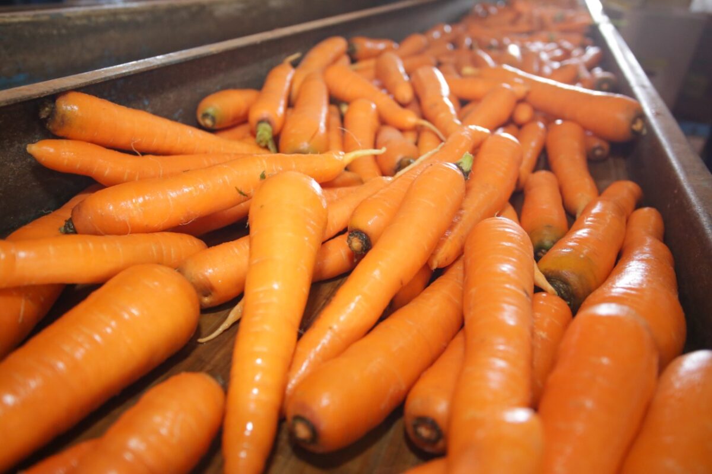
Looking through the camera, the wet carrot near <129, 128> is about 37.9 centimeters away.
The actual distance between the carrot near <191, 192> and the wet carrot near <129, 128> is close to 10.1 centimeters.
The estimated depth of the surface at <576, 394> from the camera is 22.3 centimeters.
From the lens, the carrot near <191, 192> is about 32.1 centimeters away.
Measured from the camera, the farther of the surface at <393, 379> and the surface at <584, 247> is the surface at <584, 247>.
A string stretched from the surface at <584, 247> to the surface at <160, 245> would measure 26.6 centimeters.
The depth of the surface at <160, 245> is 31.5 centimeters.
